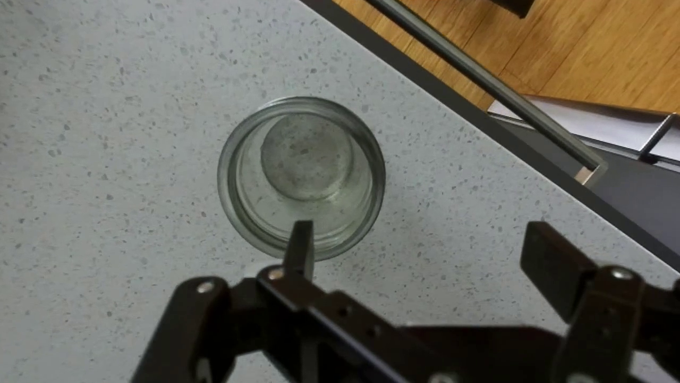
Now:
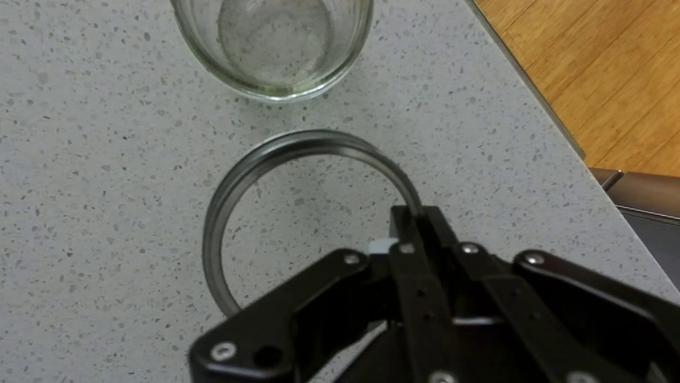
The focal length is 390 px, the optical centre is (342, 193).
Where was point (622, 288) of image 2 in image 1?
on the gripper
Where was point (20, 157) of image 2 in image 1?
[147, 312]
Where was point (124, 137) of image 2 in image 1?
hidden
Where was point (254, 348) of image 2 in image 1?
on the gripper
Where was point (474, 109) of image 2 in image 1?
[478, 194]
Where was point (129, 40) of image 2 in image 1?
[193, 220]
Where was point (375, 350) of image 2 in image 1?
on the gripper
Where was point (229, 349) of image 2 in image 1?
on the gripper
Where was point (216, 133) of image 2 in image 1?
hidden
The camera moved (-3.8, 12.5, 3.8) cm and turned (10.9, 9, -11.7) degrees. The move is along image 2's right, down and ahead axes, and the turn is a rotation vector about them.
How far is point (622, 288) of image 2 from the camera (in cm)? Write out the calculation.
Match in image 1: it moves with the camera, so can't triangulate
Depth ≈ 10.7 cm
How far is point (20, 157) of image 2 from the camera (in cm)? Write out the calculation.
Match in image 1: (147, 312)
Lens distortion: small
Without the rotation = (147, 312) rotated by (-10.9, -9, 11.7) degrees = (11, 359)
Shift in y = 359 - 157 = 202 px
Pixels from centre = 359 - 193 = 166 px
Depth = (focal length * move down - pixels from centre * move ahead) / shift = (390 * 12.5 - 166 * 3.8) / 202 = (4875 - 630.8) / 202 = 4244.2 / 202 = 21.0 cm
